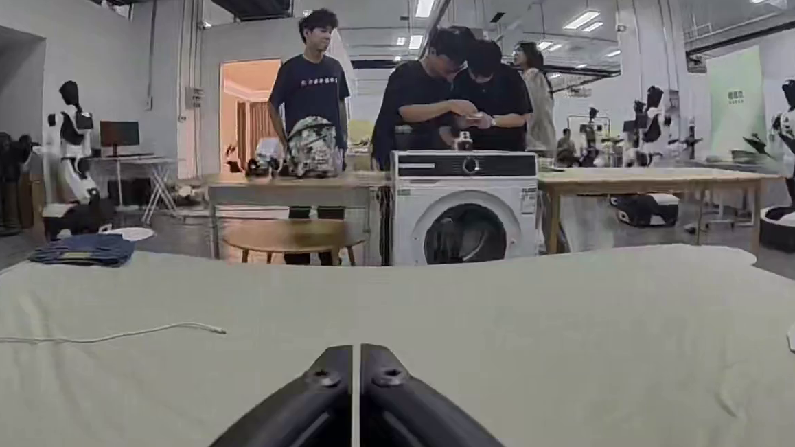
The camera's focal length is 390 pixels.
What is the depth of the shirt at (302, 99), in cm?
243.3
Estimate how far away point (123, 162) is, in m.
5.03
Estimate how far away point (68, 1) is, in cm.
411.1
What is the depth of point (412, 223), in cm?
151.7
